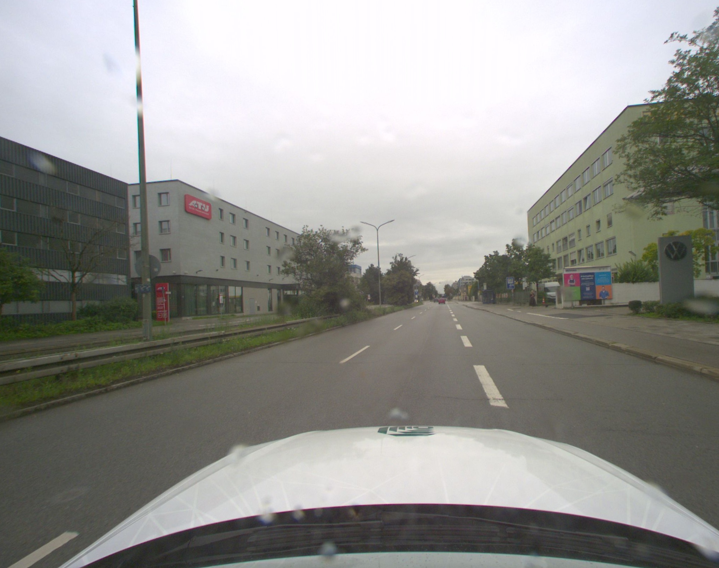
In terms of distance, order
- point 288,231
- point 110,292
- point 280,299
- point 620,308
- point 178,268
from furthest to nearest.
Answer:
point 288,231, point 280,299, point 178,268, point 110,292, point 620,308

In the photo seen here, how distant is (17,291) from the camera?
70.4 feet

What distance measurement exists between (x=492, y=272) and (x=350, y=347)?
188 ft

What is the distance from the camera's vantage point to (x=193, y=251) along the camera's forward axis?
139 feet

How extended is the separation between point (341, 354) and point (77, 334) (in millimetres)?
22647

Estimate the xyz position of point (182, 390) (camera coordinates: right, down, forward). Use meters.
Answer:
(-2.99, 1.82, 6.21)

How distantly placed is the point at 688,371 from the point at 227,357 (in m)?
10.6

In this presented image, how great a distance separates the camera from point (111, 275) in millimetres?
26694

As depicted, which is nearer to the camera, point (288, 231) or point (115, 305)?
point (115, 305)

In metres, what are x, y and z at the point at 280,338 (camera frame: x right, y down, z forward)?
(-2.77, 1.97, 12.67)

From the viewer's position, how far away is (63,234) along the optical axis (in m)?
26.1

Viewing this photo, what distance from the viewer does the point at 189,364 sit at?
822 cm

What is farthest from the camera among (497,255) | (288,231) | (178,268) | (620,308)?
(288,231)

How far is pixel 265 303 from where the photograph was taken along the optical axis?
188 feet

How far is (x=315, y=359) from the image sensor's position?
8805 millimetres

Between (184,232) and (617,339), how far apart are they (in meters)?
42.6

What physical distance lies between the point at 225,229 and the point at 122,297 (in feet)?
72.0

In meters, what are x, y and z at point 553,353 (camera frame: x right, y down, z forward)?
(5.17, 1.83, 8.38)

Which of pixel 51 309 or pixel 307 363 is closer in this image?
pixel 307 363

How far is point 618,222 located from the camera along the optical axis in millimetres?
33289

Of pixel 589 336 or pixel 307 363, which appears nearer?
pixel 307 363

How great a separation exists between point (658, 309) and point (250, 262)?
4982 cm

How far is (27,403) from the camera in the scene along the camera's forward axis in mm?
5393
